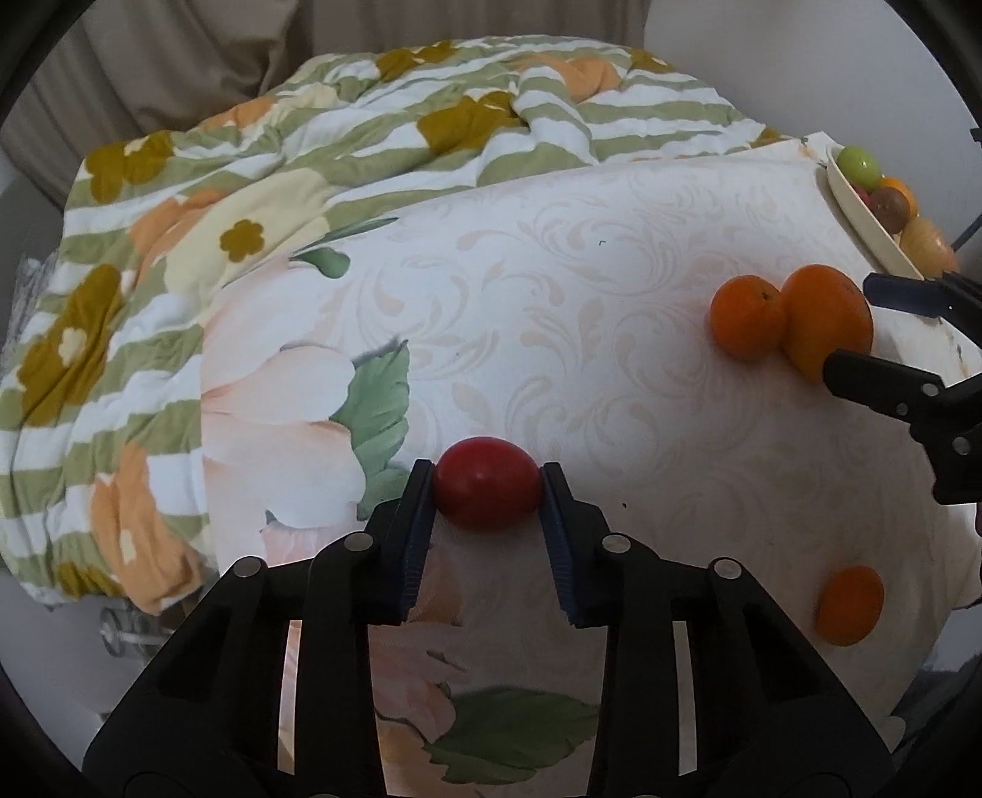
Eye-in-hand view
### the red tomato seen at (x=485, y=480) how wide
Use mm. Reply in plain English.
From the image, the width of the red tomato seen at (x=485, y=480) is estimated at 31 mm.

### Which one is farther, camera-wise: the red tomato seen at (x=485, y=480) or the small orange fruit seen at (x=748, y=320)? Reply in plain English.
Given the red tomato seen at (x=485, y=480) and the small orange fruit seen at (x=748, y=320), the farther one from the lens is the small orange fruit.

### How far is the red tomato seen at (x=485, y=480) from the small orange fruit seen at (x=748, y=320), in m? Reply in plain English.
The real-world distance between the red tomato seen at (x=485, y=480) and the small orange fruit seen at (x=748, y=320) is approximately 0.117 m.

